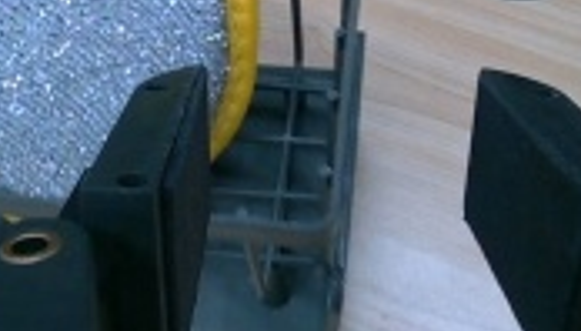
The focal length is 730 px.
distance from camera to the surface at (395, 235)?
25.7 centimeters
distance from camera to the surface at (258, 299)?
23.0 centimeters
distance from camera to the surface at (312, 112)?
25.6 centimeters
distance from camera to the surface at (202, 289)?
23.3 centimeters
distance from camera to the surface at (282, 158)?
24.9 centimeters
distance from camera to the surface at (298, 101)?
25.8 centimeters
What's the spatial distance between the surface at (312, 112) and the surface at (202, 289)?
7.2 centimeters
